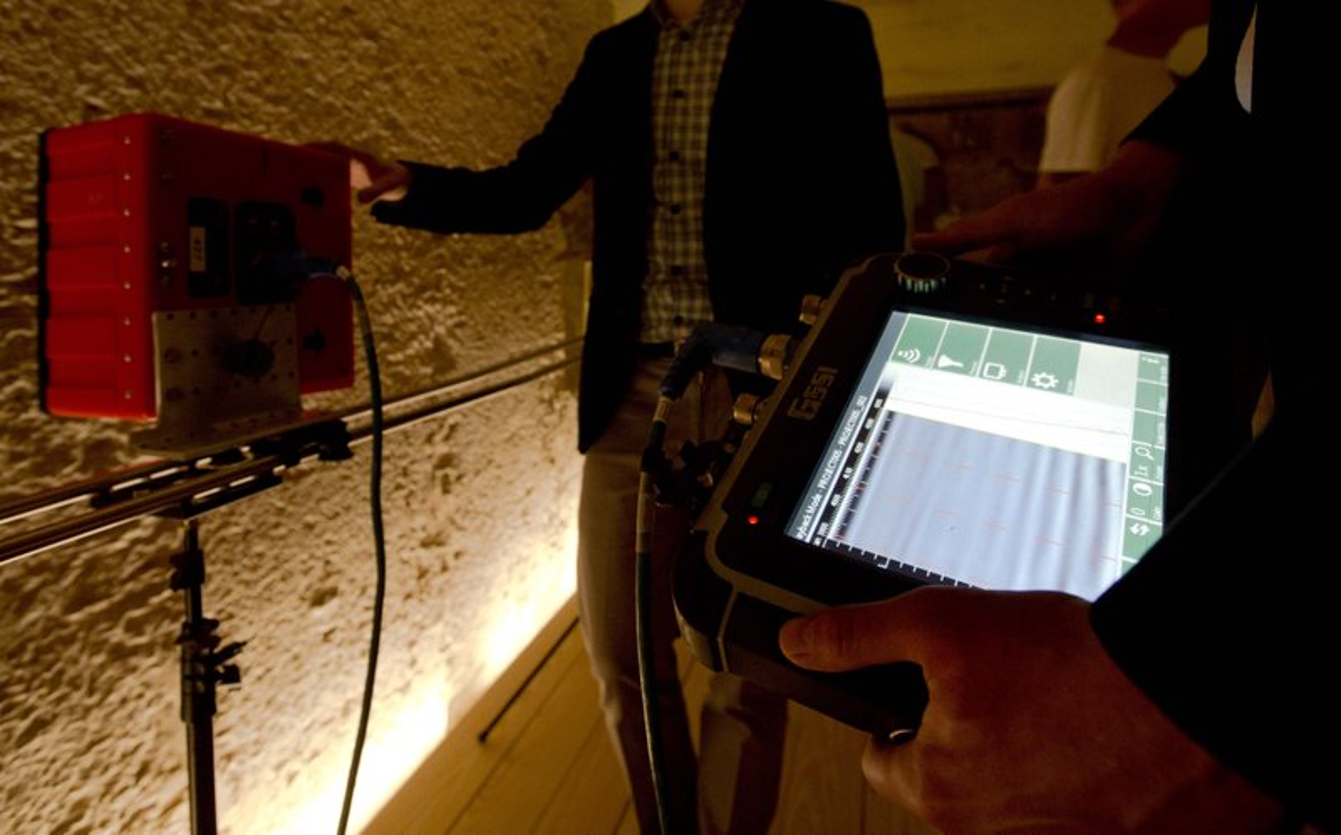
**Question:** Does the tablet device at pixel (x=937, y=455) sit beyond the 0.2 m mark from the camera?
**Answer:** Yes

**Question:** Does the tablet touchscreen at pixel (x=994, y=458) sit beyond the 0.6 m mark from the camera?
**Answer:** No

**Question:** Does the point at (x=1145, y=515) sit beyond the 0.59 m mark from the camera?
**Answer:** No

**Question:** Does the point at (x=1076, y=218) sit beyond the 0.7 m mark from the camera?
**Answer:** No

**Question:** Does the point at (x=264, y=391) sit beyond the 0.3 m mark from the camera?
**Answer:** Yes

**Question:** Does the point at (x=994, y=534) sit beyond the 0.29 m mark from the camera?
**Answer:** Yes

